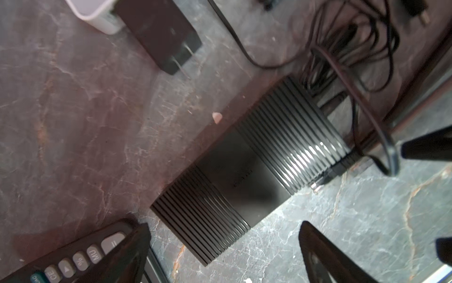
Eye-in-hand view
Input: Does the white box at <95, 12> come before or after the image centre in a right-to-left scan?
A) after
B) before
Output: A
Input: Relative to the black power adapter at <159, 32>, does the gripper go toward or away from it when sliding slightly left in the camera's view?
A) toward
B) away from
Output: A
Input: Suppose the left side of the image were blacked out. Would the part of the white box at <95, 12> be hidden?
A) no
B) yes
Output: B
